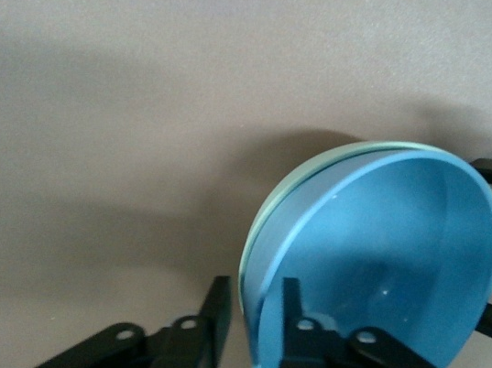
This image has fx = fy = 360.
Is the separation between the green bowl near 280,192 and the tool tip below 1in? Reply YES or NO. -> NO
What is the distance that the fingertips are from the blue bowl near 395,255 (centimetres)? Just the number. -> 9.5
